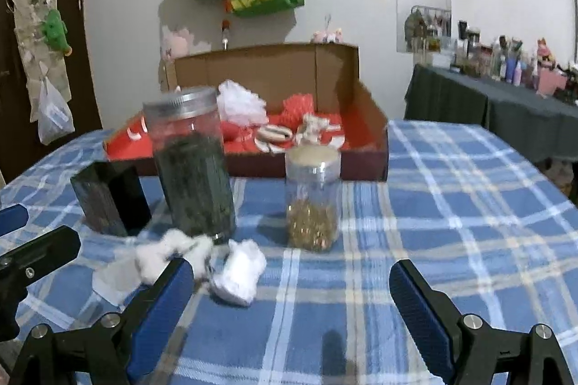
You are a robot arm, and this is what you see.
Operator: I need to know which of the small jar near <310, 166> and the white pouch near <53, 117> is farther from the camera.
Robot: the white pouch
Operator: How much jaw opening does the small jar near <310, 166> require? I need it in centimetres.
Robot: approx. 4 cm
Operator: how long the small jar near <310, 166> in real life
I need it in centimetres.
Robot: approx. 8 cm
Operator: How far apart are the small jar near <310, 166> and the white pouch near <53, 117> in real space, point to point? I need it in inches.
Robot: approx. 56 in
